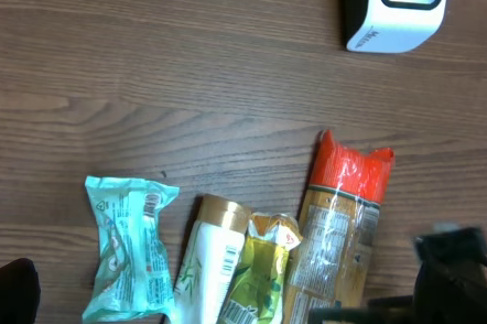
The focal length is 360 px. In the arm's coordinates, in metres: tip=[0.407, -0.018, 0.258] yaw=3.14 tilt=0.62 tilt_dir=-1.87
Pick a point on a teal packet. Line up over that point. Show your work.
Teal packet: pixel (137, 277)
Spot straight below the gripper: (165, 222)
Gap right in the picture: about -0.024 m
Gap up in the picture: about -0.044 m
Picture right, in the arm's axes = (cos(yaw), sin(yaw)) = (cos(3.14), sin(3.14)) = (-1.000, 0.002)
Picture up, in the arm's axes = (-sin(yaw), cos(yaw)) = (-0.002, -1.000)
Move = gap right * picture right + gap up * picture up = -0.024 * (-1.000, 0.002) + (-0.044) * (-0.002, -1.000) = (0.024, 0.044) m
New position = tip + move = (0.407, -0.018) + (0.024, 0.044) = (0.431, 0.026) m
Distance to move = sqrt(0.024^2 + 0.044^2) = 0.050 m
Lined up to begin with (within 0.02 m)? 0.050 >= 0.02, so no
